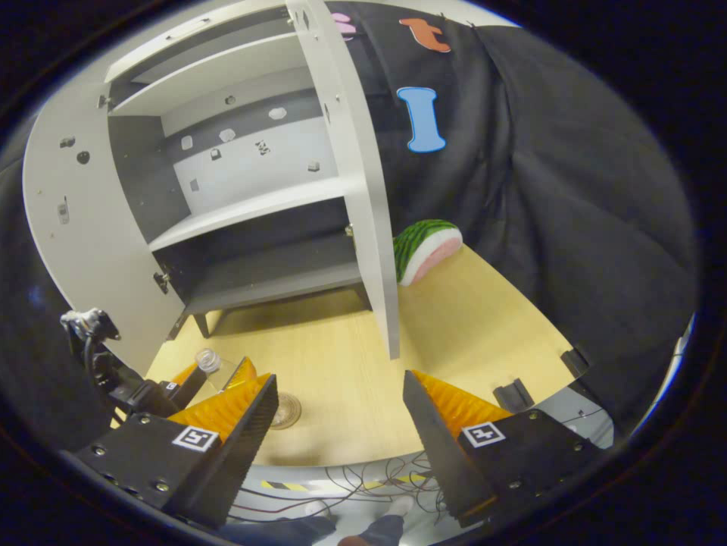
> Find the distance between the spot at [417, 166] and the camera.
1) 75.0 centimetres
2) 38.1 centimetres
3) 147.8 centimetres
1
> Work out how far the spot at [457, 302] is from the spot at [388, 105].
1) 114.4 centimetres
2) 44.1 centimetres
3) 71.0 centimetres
3
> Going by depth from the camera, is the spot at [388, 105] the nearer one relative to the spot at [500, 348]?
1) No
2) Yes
1
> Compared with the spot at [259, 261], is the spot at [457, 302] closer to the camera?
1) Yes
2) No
1
